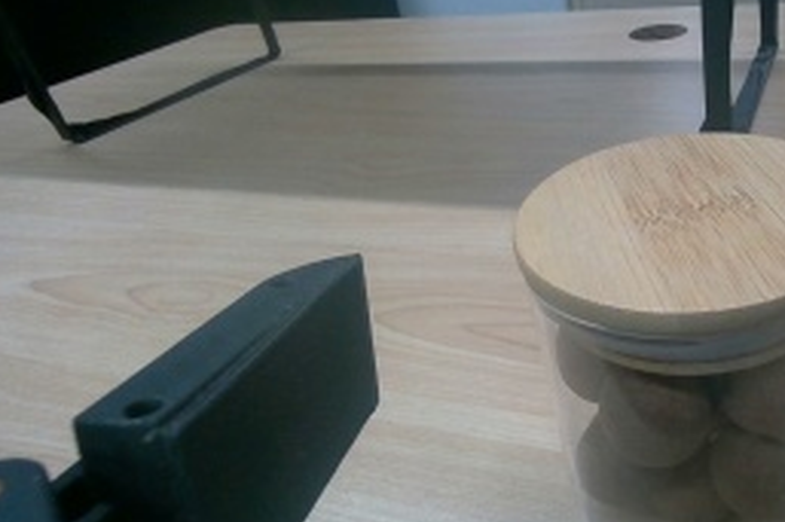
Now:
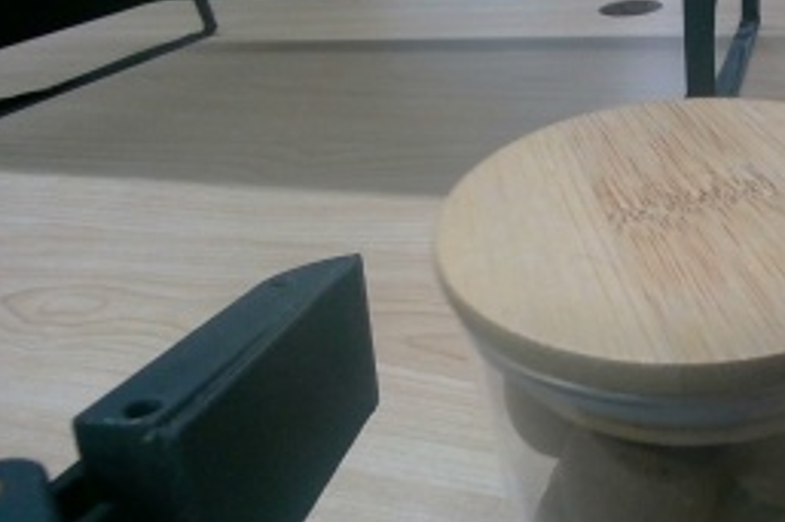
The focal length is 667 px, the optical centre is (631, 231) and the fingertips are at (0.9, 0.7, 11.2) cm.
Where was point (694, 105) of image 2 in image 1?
[701, 138]
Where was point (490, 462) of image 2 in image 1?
[538, 422]
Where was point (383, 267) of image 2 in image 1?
[440, 266]
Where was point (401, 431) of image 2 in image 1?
[465, 399]
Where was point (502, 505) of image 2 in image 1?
[549, 455]
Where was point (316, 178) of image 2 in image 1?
[378, 190]
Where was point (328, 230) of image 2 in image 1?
[393, 235]
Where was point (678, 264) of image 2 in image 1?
[681, 253]
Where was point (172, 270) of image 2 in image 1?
[263, 268]
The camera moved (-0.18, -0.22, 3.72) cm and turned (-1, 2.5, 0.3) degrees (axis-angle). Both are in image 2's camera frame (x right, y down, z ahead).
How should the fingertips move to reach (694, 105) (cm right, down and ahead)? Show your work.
Match in image 1: (701, 138)
Lens distortion: small
Without the rotation = (701, 138) rotated by (1, -2.5, -0.3) degrees = (671, 126)
Parallax in x = 671 - 694 = -23 px
Pixels from centre = 671 - 631 = 40 px
Depth = (focal length * move right - pixels from centre * move ahead) / parallax = (667 * (-0.18) - 40 * 3.72) / (-23) = (-120.06 - 148.8) / (-23) = -268.86 / (-23) = 11.7 cm
Right of the camera = (x - centre x) * depth / focal length = (694 - 631) * 11.7 / 667 = 1.1 cm
Down from the camera = (y - centre y) * depth / focal length = (105 - 231) * 11.7 / 667 = -2.2 cm
From the fingertips = (right, down, depth) - fingertips = (1.1, -2.2, 11.7) - (0.9, 0.7, 11.2) = (0.2, -2.9, 0.5) cm
Between the fingers? no
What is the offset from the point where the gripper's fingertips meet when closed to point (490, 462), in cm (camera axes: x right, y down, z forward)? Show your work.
Match in image 1: (538, 422)
Lens distortion: small
Without the rotation = (538, 422) rotated by (1, -2.5, -0.3) degrees = (510, 411)
Parallax in y = 411 - 462 = -51 px
Pixels from centre = 411 - 231 = 180 px
Depth = (focal length * move down - pixels from centre * move ahead) / parallax = (667 * (-0.22) - 180 * 3.72) / (-51) = (-146.74 - 669.6) / (-51) = -816.34 / (-51) = 16.0 cm
Right of the camera = (x - centre x) * depth / focal length = (490 - 631) * 16.0 / 667 = -3.4 cm
Down from the camera = (y - centre y) * depth / focal length = (462 - 231) * 16.0 / 667 = 5.5 cm
From the fingertips = (right, down, depth) - fingertips = (-3.4, 5.5, 16.0) - (0.9, 0.7, 11.2) = (-4.3, 4.8, 4.8) cm
Between the fingers? no
